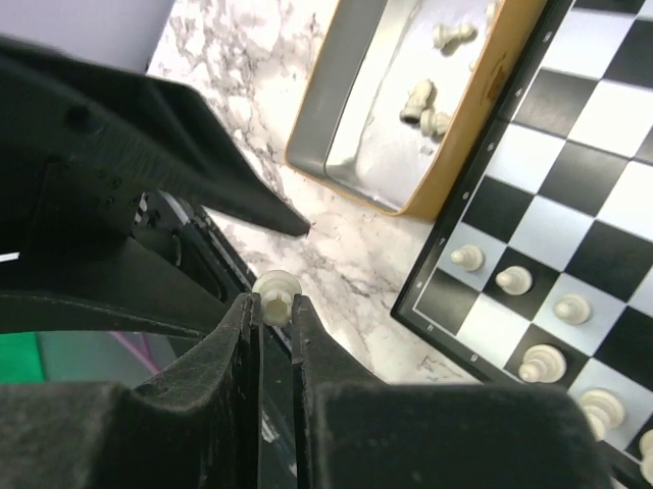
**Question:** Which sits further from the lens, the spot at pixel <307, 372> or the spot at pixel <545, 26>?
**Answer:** spot at pixel <545, 26>

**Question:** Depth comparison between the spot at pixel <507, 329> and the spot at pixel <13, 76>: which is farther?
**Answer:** spot at pixel <507, 329>

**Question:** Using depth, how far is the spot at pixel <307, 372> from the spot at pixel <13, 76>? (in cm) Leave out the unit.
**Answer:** 10.2

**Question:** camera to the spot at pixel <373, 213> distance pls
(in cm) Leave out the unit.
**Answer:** 33.5

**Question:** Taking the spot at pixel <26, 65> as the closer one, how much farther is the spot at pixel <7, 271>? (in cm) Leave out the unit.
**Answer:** 3.6

